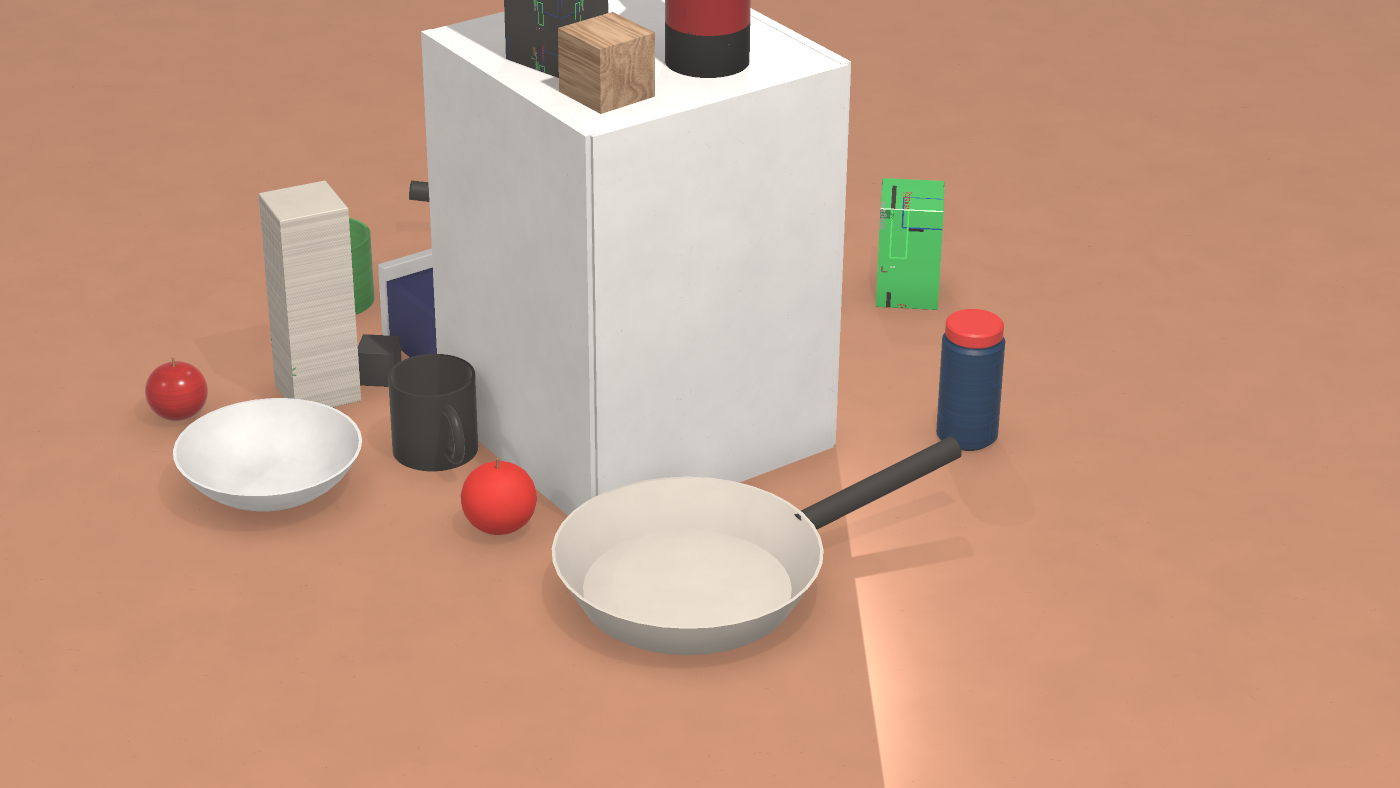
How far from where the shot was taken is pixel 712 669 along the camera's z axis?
2209 mm

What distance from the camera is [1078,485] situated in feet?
8.09

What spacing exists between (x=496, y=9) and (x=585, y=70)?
1299 millimetres

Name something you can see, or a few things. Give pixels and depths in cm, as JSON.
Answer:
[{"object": "pan", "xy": [706, 555], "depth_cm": 235.1}, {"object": "bowl", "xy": [268, 452], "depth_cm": 249.2}]

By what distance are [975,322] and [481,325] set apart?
47.0 centimetres

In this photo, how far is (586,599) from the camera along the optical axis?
229.0 centimetres

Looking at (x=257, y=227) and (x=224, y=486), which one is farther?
(x=257, y=227)

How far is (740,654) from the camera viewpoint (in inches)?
87.71

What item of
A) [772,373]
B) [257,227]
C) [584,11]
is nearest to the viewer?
[584,11]

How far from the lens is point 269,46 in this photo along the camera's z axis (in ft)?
11.05

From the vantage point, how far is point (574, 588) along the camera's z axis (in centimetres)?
227.3

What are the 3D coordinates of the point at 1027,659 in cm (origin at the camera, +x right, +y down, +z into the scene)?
(28.1, 22.8, 222.5)

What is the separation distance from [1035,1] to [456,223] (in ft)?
4.41

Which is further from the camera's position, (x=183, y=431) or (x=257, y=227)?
(x=257, y=227)

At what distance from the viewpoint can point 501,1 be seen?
11.509 feet

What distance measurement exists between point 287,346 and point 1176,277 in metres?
0.97

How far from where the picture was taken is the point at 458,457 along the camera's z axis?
7.996 ft

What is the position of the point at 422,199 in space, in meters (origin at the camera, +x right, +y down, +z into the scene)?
(-0.306, -0.214, 2.855)
